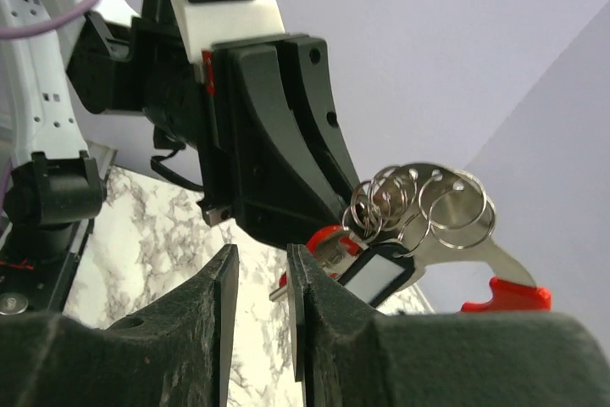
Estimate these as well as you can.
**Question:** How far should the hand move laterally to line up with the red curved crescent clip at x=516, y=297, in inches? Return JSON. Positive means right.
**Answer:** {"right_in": 3.7}

